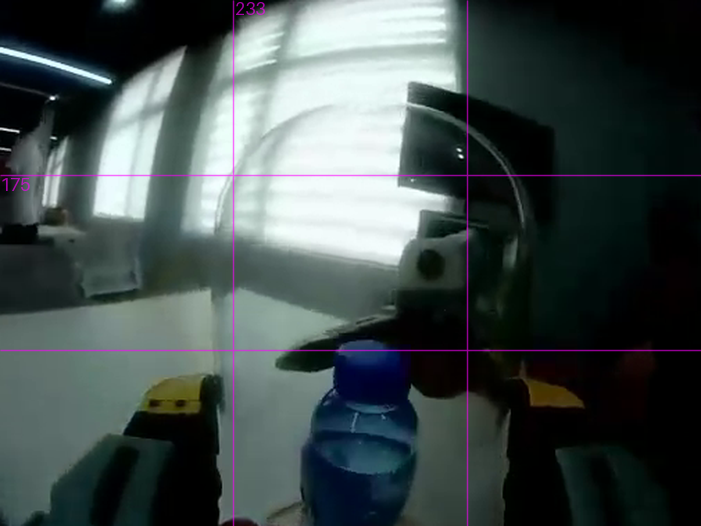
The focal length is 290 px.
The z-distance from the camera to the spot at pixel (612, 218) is 3 ft.
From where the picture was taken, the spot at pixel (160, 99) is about 7 ft away.
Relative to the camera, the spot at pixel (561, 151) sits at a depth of 3 ft.
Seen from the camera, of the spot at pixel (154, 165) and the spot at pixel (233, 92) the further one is the spot at pixel (154, 165).
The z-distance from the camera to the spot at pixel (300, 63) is 5 ft.
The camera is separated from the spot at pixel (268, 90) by 5 ft.
